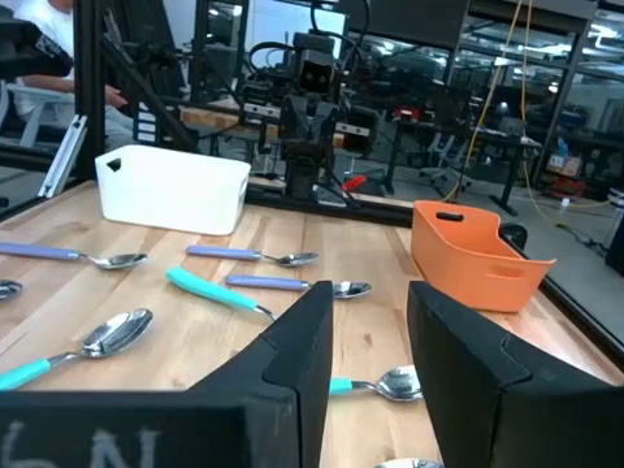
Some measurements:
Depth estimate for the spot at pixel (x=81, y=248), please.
0.47 m.

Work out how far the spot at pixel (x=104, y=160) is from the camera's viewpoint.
0.57 m or so.

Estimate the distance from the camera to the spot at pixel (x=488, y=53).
Close to 3.53 m.

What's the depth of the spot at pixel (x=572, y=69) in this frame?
Roughly 3.55 m from the viewpoint.

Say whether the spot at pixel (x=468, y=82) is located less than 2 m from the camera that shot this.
no

